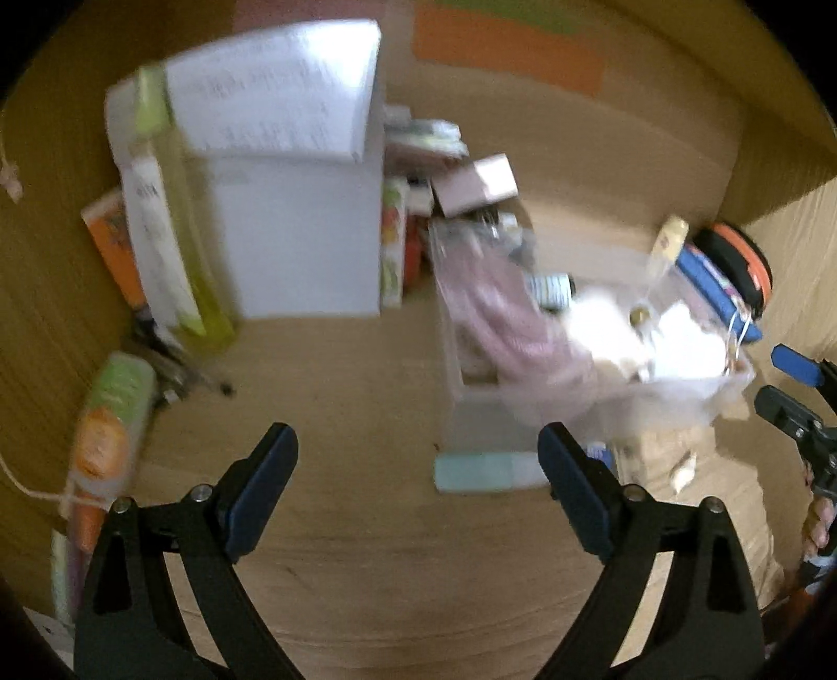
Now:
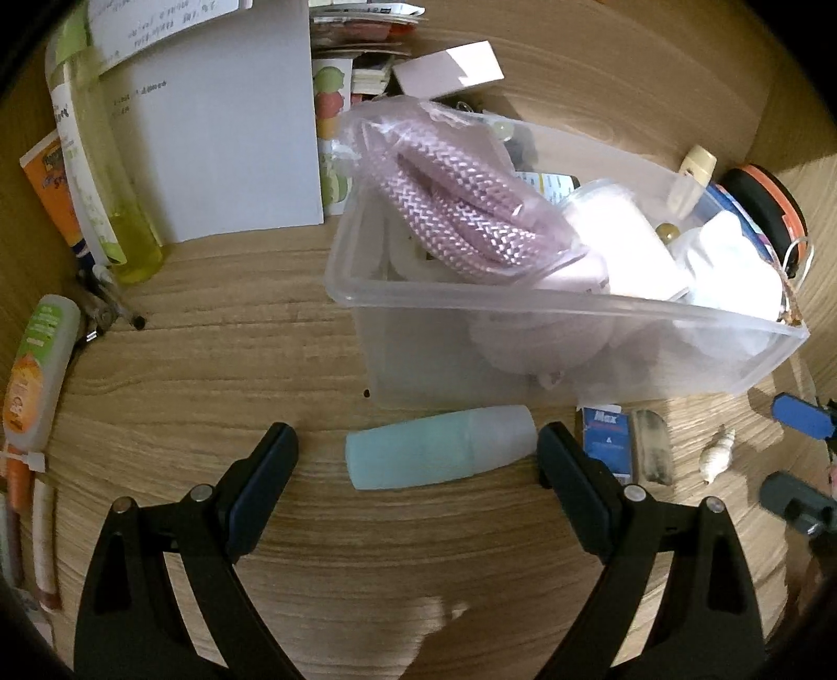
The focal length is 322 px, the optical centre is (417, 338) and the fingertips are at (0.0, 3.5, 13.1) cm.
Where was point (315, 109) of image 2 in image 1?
[380, 223]
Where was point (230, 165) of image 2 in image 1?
[304, 261]
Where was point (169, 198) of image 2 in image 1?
[242, 279]
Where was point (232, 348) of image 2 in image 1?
[318, 416]
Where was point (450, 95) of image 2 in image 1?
[477, 208]
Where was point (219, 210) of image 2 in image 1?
[288, 295]
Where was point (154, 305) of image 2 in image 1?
[236, 376]
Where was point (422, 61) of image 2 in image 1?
[455, 176]
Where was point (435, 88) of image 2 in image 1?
[465, 201]
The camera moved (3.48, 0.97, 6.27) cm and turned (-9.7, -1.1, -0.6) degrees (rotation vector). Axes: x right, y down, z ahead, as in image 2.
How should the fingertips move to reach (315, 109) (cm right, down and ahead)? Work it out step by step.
In image 1: (380, 223)
Lens distortion: too large to triangulate
Estimated depth ~ 14.6 cm
Right of the camera ~ -6.0 cm
Down from the camera ~ -13.4 cm
Offset = (right, down, depth) - fingertips = (-6.0, -13.4, 14.6) - (0.0, 3.5, 13.1) = (-6.0, -16.9, 1.5) cm
Between the fingers? no
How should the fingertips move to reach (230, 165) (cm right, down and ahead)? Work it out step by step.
In image 1: (304, 261)
Lens distortion: too large to triangulate
Estimated depth ~ 15.3 cm
Right of the camera ~ -11.6 cm
Down from the camera ~ -10.7 cm
Offset = (right, down, depth) - fingertips = (-11.6, -10.7, 15.3) - (0.0, 3.5, 13.1) = (-11.6, -14.2, 2.2) cm
Between the fingers? no
